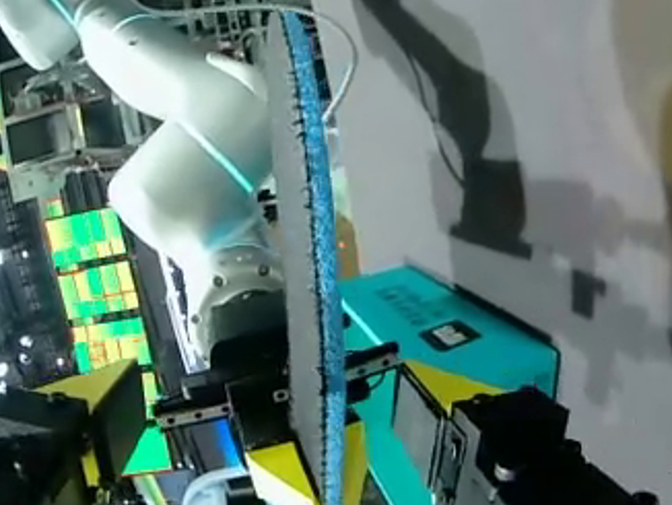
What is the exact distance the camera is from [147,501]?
6.217 meters

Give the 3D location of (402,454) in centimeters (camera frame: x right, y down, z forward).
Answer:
(11.8, 33.9, 67.2)

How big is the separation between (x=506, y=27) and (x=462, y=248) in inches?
10.93

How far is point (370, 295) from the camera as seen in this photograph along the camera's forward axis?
62.2 centimetres

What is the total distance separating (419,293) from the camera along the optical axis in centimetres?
59.7

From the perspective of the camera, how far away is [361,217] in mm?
902

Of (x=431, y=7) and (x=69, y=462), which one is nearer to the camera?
(x=69, y=462)

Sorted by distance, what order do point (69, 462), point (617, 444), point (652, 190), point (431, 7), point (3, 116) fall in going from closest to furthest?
1. point (69, 462)
2. point (652, 190)
3. point (617, 444)
4. point (431, 7)
5. point (3, 116)

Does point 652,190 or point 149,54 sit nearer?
point 652,190

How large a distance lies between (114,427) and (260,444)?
88mm

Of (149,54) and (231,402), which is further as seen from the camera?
(149,54)

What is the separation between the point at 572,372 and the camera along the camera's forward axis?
373 mm

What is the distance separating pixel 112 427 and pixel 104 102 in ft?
8.510

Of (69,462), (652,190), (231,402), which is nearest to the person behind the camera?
(69,462)

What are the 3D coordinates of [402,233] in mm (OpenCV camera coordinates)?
(110, -29, 710)

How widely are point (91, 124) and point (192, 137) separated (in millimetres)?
2248

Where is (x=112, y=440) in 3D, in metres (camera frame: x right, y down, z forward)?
(-0.048, 0.043, 0.081)

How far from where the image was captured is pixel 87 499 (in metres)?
0.066

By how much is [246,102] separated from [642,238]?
32.9 centimetres

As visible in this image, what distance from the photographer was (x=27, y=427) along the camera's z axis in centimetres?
5.9

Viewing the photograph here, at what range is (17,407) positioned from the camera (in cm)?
6.3

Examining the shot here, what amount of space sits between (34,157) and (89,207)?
452.5cm

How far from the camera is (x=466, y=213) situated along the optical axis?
0.512 meters
